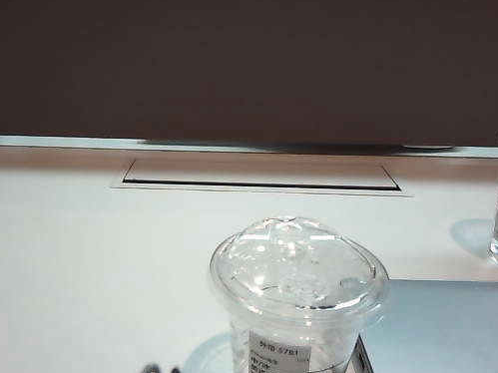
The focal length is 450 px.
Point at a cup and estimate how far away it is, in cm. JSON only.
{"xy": [297, 326], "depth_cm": 20.8}
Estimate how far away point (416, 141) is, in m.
0.707
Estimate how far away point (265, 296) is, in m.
0.220
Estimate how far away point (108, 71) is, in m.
0.674
